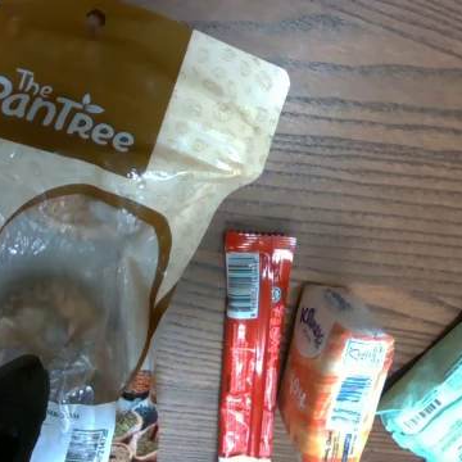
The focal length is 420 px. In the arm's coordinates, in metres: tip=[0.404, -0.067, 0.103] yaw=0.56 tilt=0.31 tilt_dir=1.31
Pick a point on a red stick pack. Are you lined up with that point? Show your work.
Red stick pack: pixel (257, 254)
Going straight down, the gripper lands at: (205, 248)
Gap right in the image ≈ 0.023 m
Gap up in the image ≈ -0.001 m
Image right, in the arm's axes = (cos(yaw), sin(yaw)) = (cos(0.56), sin(0.56)) = (0.847, 0.531)
Image up, in the arm's axes = (-sin(yaw), cos(yaw)) = (-0.531, 0.847)
Move = gap right × image right + gap up × image up = 0.023 × (0.847, 0.531) + (-0.001) × (-0.531, 0.847) = (0.020, 0.011) m
New position = tip + move = (0.404, -0.067) + (0.020, 0.011) = (0.424, -0.056) m
Distance to move = √(0.020² + 0.011²) = 0.023 m
Lined up (within 0.02 m)? 0.023 ≥ 0.02, so no
